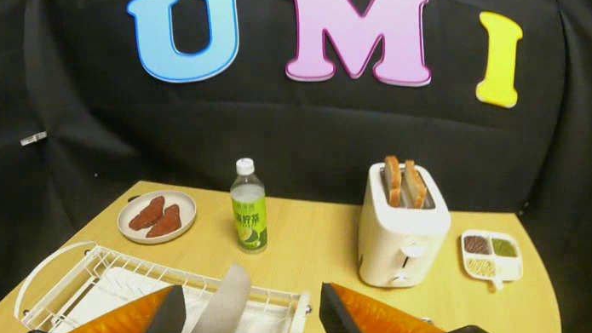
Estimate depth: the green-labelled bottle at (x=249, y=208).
about 18.3 in
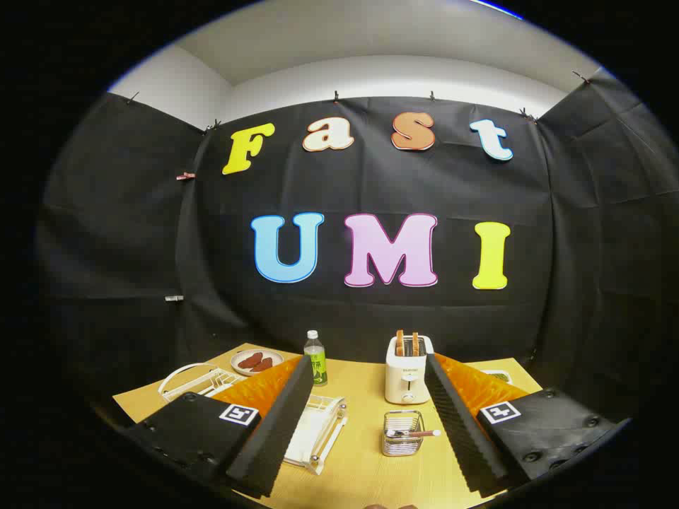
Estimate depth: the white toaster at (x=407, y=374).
about 17.9 in
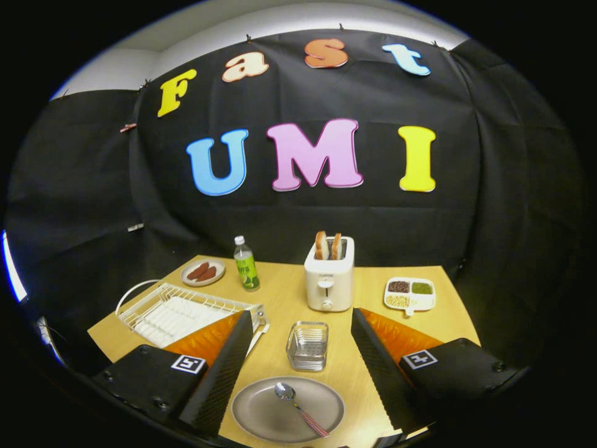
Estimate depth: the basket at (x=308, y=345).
about 15.2 in
